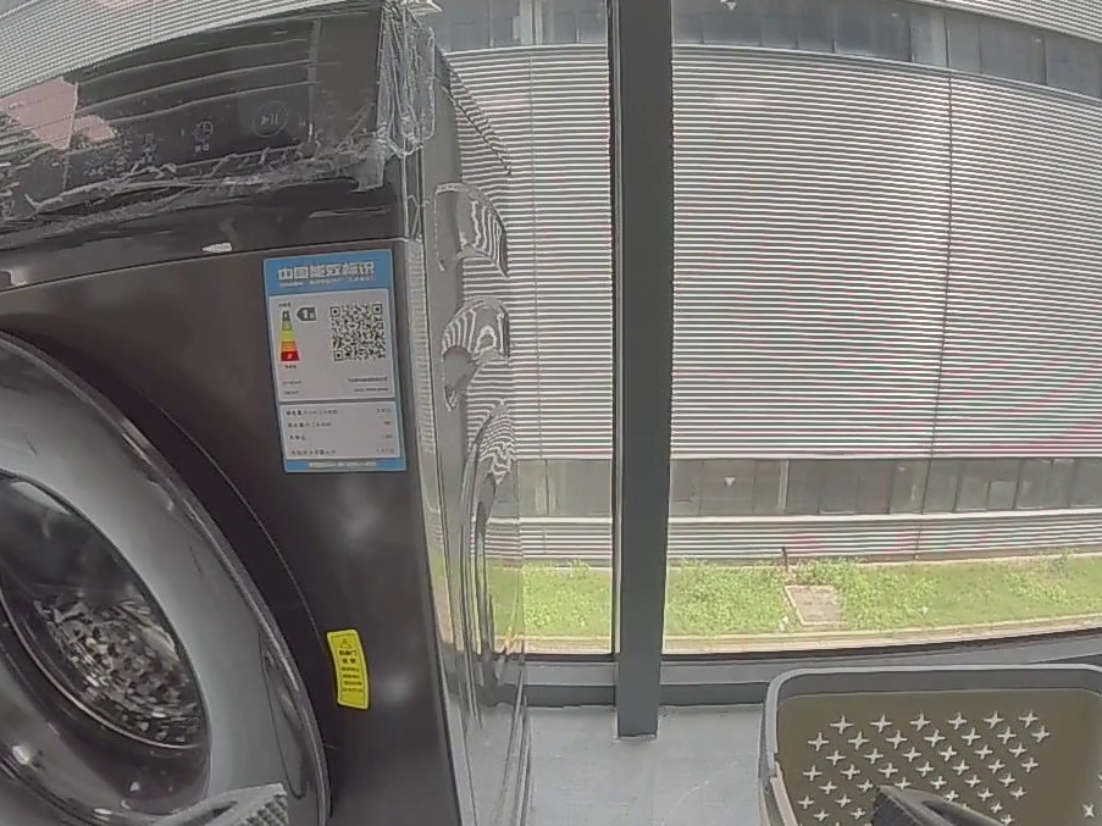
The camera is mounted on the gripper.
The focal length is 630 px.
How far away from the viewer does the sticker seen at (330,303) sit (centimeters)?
29.0
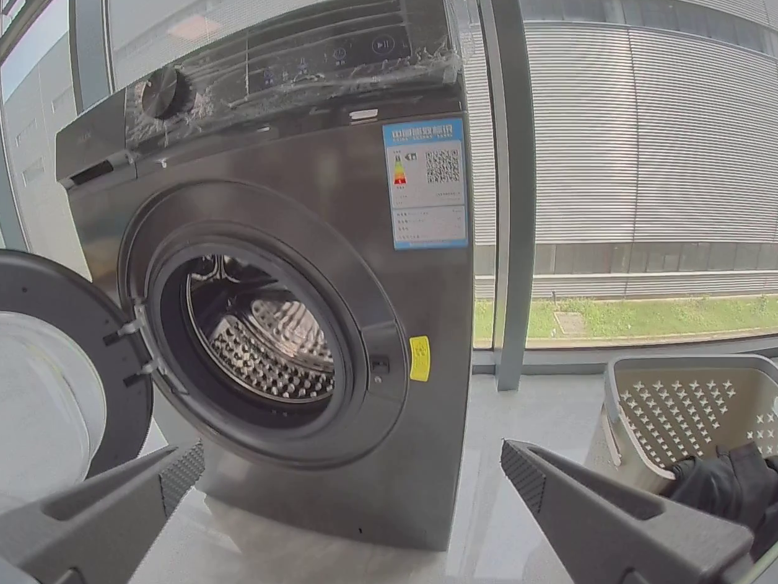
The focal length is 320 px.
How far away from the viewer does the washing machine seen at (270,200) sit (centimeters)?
31.1
